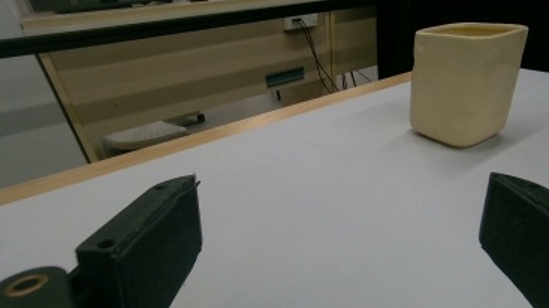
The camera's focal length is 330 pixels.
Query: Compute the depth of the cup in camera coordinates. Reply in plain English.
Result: In camera coordinates, the cup has a depth of 283 millimeters.
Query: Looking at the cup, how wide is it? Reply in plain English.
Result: The cup is approximately 97 millimeters in width.
